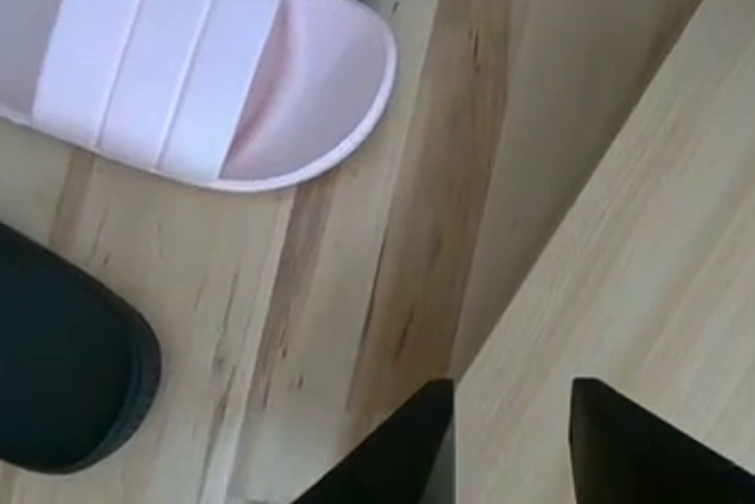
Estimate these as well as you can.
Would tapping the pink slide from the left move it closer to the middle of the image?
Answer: Yes.
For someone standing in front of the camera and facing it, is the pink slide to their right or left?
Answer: Right.
